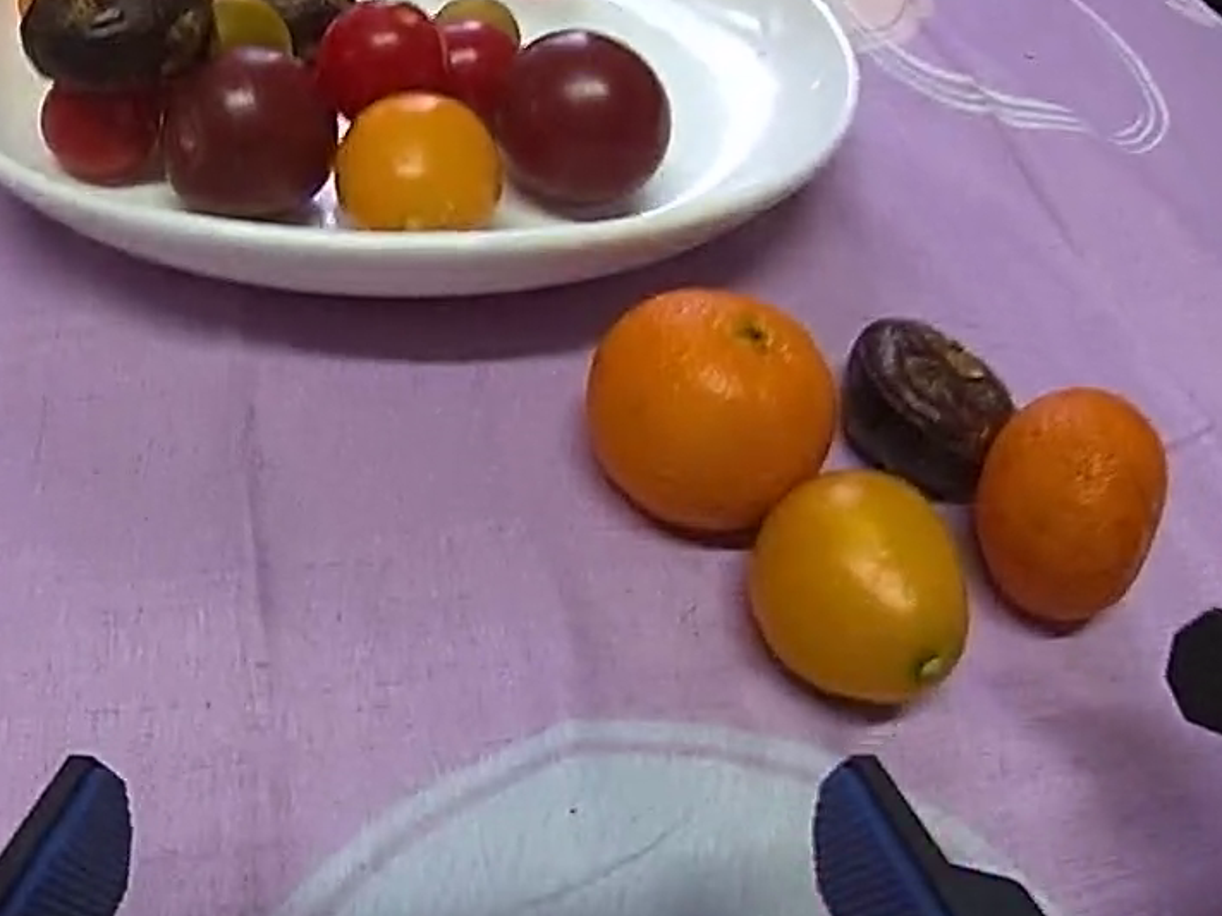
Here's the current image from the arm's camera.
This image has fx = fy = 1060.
If you cropped inward from the right edge of this photo, which would be cut off first, the red tomato at (384,47) or the orange at (708,389)? the orange
Which way does the orange at (708,389) slide in the picture if it's pulled away from the red tomato at (384,47), left or right? right
